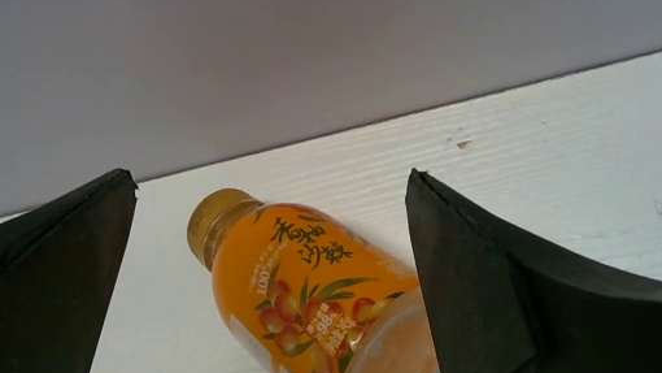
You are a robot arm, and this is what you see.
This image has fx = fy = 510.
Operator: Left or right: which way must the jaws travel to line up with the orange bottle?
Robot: right
